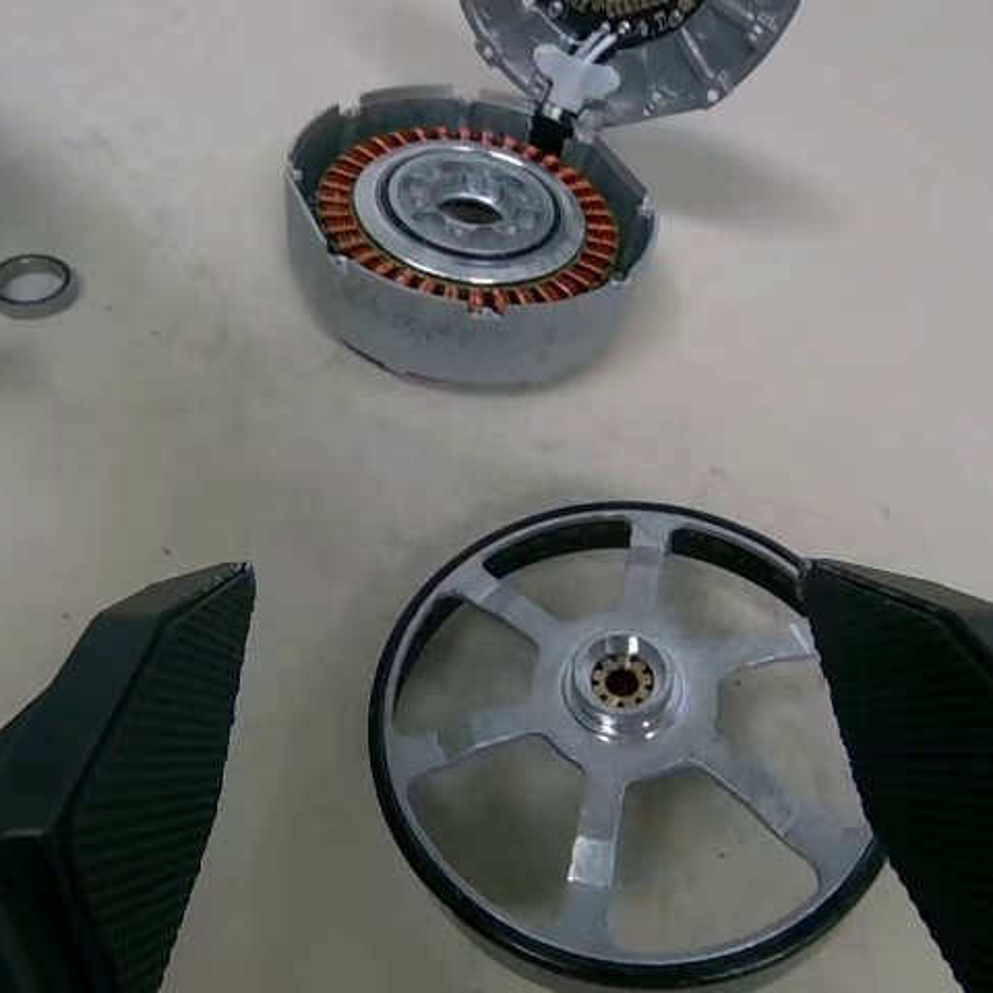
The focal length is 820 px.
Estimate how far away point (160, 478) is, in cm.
17.7
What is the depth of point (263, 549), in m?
0.171
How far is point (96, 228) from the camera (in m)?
0.219
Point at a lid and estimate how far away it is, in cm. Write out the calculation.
Pixel: (605, 63)
Edges: (489, 64), (758, 64)
Span in the image = 758 - 489 = 269 px
Physical span ≈ 7.1 cm
Distance = focal length × physical span / span in the image = 820 × 7.1 / 269 = 21.6 cm
